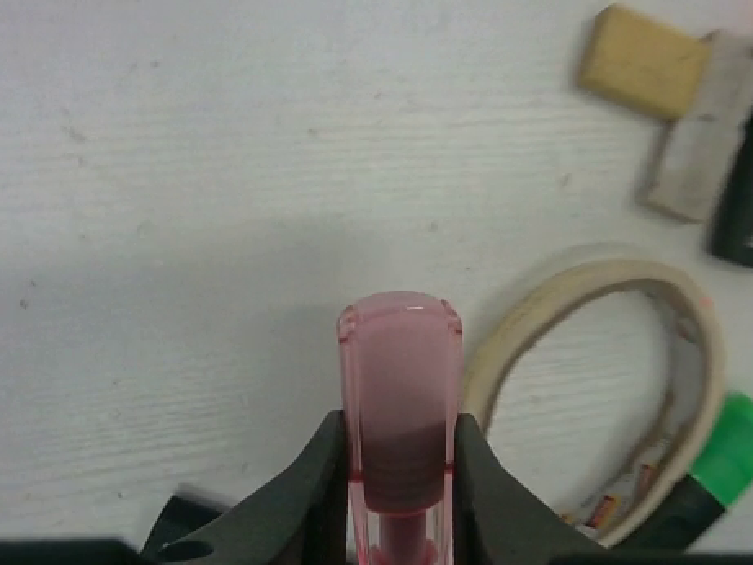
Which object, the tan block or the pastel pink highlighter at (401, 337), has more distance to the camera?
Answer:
tan block
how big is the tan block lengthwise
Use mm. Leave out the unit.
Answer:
35
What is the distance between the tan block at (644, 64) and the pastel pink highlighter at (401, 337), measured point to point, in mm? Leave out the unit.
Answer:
115
